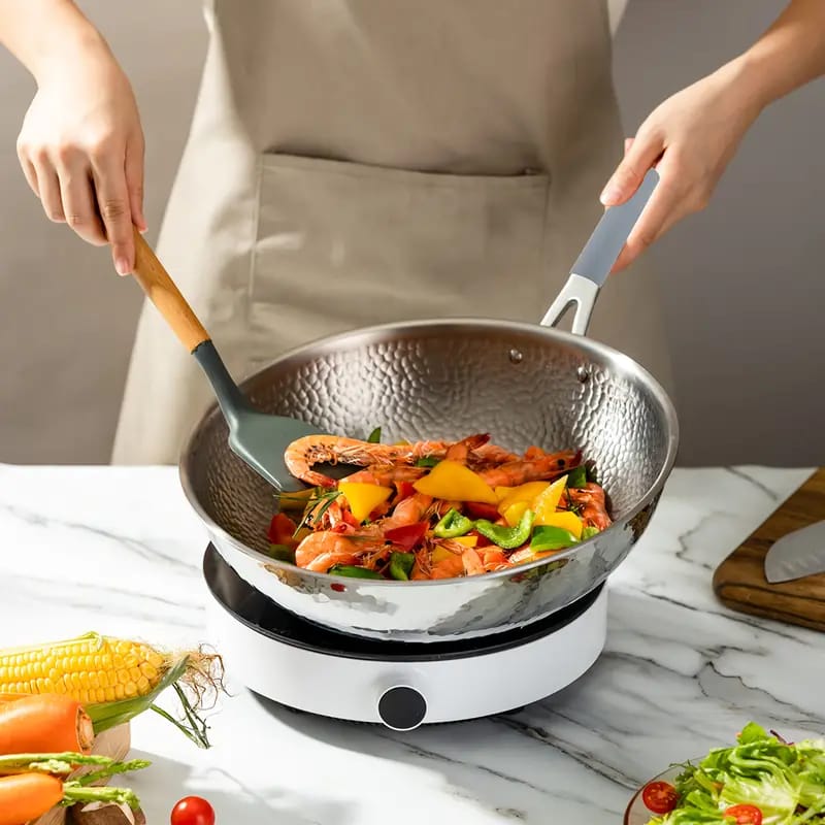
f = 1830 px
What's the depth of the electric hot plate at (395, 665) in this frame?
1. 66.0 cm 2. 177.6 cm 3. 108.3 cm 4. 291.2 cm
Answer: 3
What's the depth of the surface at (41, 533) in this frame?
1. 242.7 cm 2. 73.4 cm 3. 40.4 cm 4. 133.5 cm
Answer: 4
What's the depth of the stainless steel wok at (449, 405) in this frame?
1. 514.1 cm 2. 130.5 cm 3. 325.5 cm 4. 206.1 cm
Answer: 2
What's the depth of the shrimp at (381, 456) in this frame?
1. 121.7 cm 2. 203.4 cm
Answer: 1
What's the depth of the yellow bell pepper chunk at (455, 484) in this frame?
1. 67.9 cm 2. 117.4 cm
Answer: 2
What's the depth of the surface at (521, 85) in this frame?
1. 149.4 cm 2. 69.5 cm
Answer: 1
